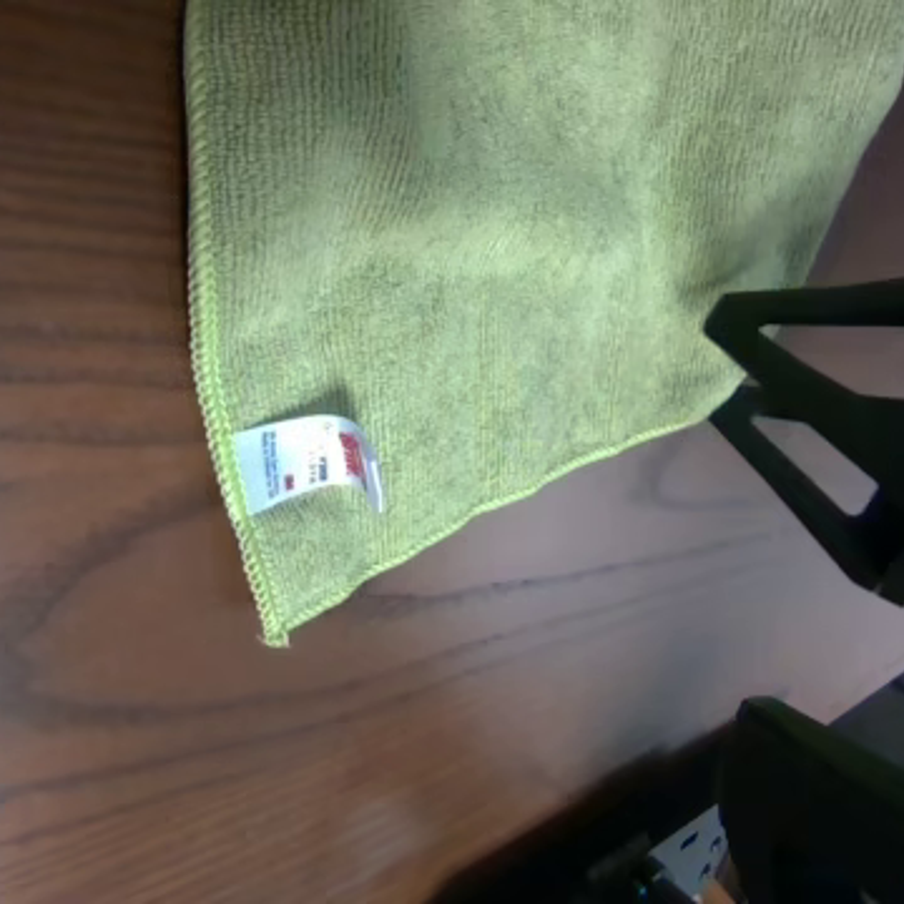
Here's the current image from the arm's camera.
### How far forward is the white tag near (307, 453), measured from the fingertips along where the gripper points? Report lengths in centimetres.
10.4 centimetres

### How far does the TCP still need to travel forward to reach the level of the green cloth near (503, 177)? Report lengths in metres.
0.140 metres

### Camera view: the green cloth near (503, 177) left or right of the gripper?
right

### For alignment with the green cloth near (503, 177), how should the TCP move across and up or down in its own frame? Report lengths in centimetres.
4.2 centimetres right; 4.5 centimetres up

